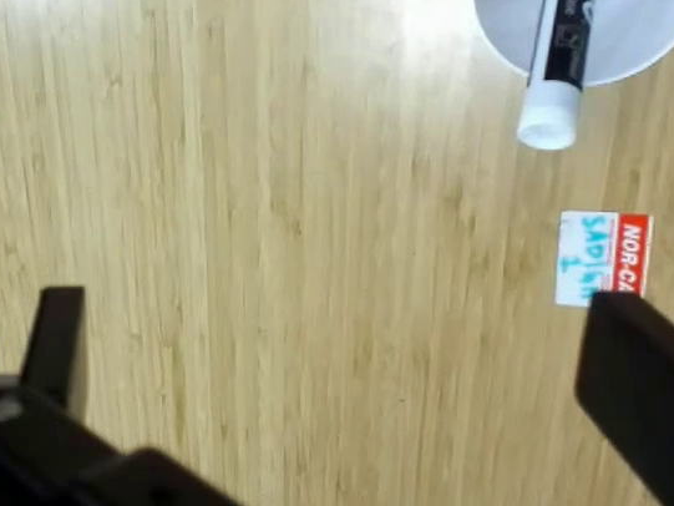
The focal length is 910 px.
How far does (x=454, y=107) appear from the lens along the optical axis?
0.43m

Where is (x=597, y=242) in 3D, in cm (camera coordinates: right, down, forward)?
(11.8, -0.6, 45.6)

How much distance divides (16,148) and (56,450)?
1.387ft

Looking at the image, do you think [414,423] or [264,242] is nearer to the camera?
[264,242]

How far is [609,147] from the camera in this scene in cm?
43.4

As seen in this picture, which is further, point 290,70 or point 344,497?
point 344,497

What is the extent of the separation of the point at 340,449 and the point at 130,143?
215 mm

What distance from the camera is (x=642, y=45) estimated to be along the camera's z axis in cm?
34.1

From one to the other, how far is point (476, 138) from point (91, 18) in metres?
0.20

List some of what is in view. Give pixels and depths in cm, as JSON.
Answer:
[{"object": "red-white sticker", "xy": [599, 256], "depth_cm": 45.9}, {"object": "black marker", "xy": [569, 0], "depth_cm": 33.0}]

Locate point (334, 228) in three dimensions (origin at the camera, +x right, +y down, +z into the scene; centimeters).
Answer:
(-0.2, -1.3, 47.5)

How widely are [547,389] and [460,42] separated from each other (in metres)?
0.19

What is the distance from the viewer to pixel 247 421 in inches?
21.53

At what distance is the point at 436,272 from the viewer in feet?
1.56

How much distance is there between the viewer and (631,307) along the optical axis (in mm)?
157

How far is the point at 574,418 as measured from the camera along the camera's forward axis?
504 millimetres

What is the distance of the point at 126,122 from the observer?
18.49 inches

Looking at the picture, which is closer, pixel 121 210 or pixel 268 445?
pixel 121 210
